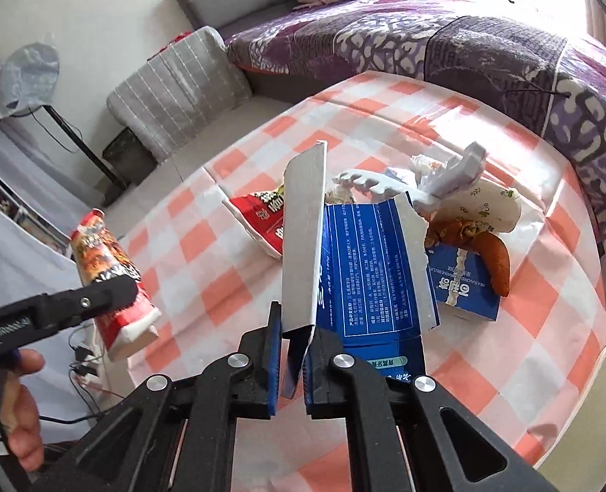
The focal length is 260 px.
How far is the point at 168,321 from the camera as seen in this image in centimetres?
28.8

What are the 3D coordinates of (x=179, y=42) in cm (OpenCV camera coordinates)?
(-59.5, -100.7, 88.6)

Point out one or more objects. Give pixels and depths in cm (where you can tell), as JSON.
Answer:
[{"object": "blue carton", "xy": [360, 275], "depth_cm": 13.8}, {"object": "pale paper cup", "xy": [487, 206], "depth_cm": 17.2}, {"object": "fallen red cup", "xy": [265, 220], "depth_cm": 25.9}, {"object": "tablecloth", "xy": [207, 283], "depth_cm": 29.9}, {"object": "smaller blue box", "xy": [464, 291], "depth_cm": 18.1}, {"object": "pale bin", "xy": [598, 393]}]

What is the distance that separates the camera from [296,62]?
720 millimetres

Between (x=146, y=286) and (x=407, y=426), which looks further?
(x=146, y=286)

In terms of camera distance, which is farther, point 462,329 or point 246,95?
point 246,95

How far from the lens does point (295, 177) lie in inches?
5.37

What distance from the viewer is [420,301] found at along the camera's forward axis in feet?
0.42

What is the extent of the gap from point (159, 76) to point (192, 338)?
129.6 cm

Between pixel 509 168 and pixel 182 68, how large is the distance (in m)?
1.39

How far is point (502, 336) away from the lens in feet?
0.53

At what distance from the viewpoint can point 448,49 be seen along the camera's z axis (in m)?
0.32

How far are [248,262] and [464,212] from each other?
0.750 ft

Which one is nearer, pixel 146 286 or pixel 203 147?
pixel 146 286

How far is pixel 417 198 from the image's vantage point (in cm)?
20.2

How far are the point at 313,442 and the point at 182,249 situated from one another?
0.30 m

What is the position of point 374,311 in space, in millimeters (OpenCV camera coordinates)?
(37, 34, 129)

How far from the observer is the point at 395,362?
11.6 cm
